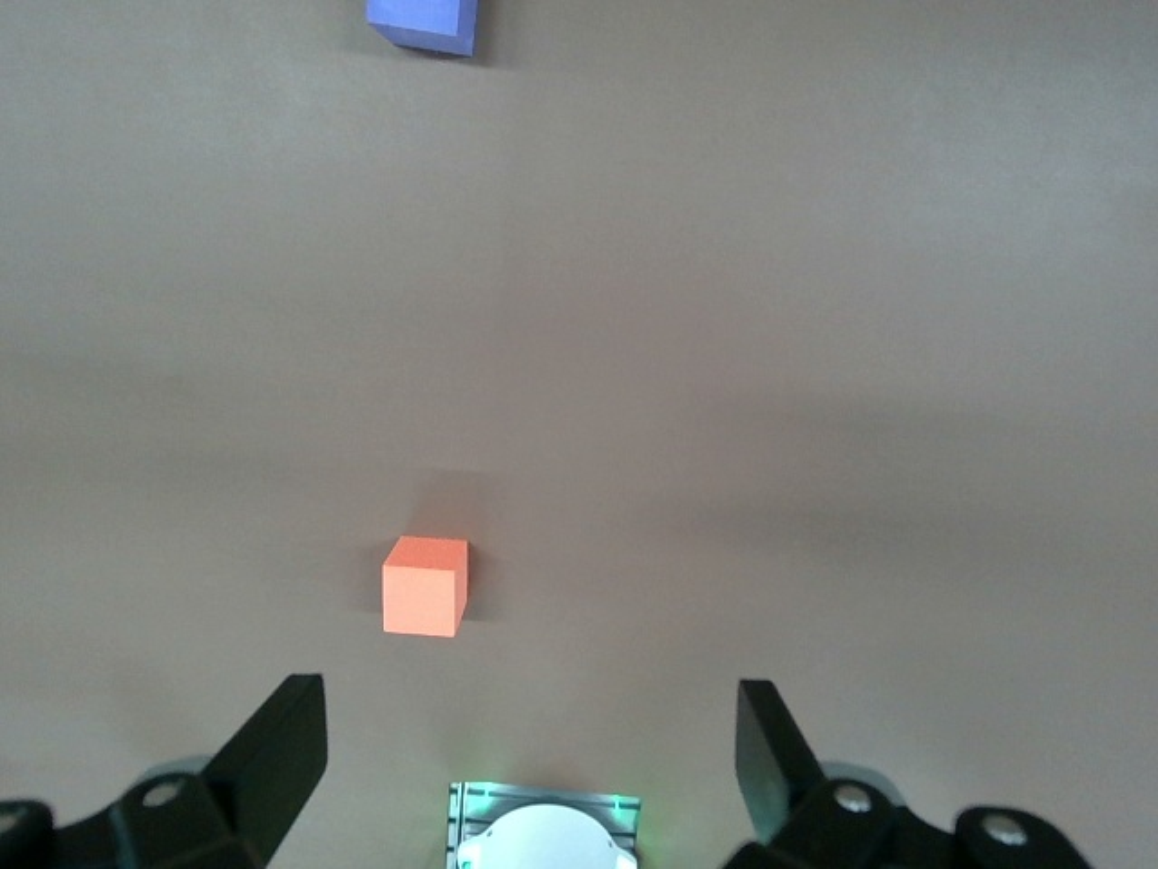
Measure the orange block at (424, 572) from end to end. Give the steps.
Physical size ≈ 8.2 cm
Endpoints: (421, 633), (426, 537)
Apparent size = √((426 − 421)² + (633 − 537)²) = 96 px
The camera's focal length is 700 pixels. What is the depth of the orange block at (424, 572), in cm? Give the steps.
Depth = focal length × physical size ÷ apparent size = 700 × 8.2 ÷ 96 = 59.8 cm
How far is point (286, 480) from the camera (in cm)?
61.4
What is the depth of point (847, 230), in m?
0.543
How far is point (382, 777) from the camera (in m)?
0.715
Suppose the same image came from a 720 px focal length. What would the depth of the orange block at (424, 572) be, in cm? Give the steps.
Depth = focal length × physical size ÷ apparent size = 720 × 8.2 ÷ 96 = 61.5 cm
